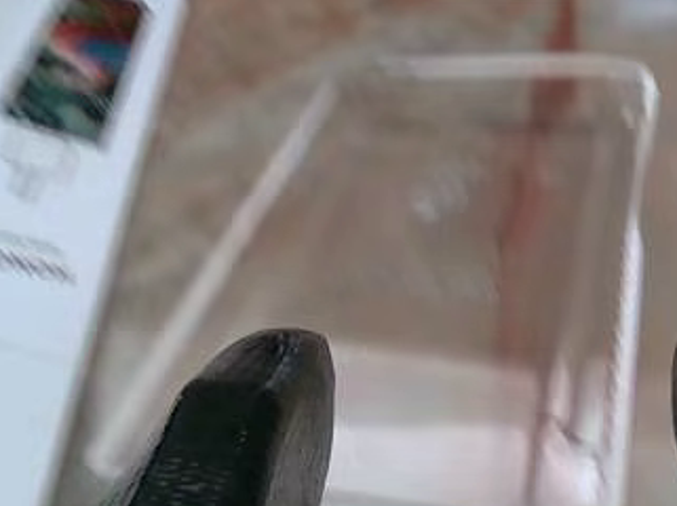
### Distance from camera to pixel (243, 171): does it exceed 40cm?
nope

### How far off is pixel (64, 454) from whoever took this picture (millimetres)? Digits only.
205

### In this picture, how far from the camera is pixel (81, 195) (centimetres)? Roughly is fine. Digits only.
28

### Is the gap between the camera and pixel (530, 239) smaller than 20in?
yep

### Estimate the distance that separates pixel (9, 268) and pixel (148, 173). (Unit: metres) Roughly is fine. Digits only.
0.07

